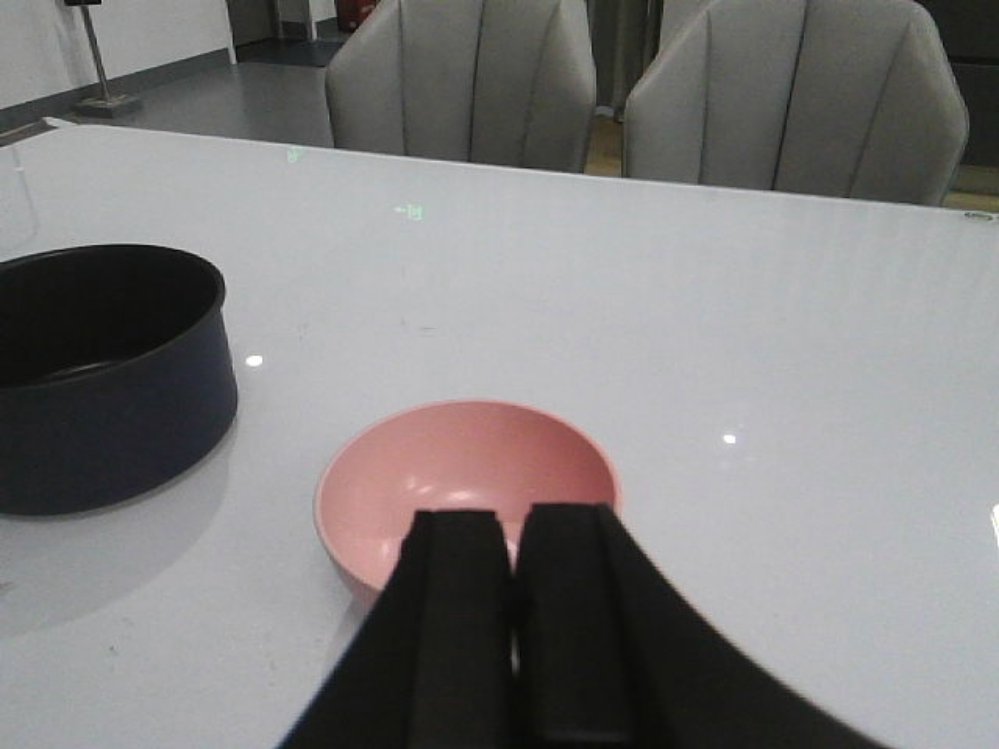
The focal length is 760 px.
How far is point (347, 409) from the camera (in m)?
0.50
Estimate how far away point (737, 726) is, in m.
0.07
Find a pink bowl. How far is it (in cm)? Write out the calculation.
Pixel: (497, 456)
Endpoints: (317, 528), (591, 441)
Size in pixels = √((591 − 317)² + (528 − 441)²) = 287 px
True size ≈ 14.2 cm
Distance from the camera = focal length × true size ÷ size in pixels = 760 × 14.2 ÷ 287 = 37.6 cm
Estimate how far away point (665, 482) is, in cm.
43.2
